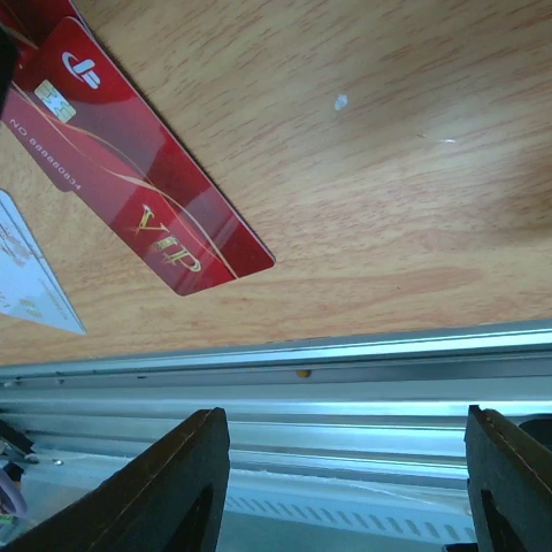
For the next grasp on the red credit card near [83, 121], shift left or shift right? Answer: left
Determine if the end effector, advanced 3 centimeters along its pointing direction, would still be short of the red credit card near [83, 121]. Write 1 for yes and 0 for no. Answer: 1
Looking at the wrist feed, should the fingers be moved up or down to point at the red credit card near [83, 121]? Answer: up
